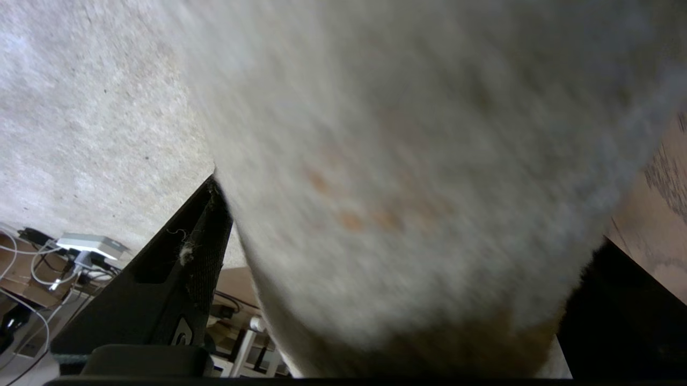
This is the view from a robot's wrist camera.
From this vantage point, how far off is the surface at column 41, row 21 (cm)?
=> 22.6
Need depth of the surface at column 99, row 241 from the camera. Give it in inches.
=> 29.5
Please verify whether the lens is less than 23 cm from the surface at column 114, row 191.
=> nope
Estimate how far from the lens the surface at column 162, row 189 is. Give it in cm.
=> 42.0
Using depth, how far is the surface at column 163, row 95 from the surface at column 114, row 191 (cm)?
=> 29.5
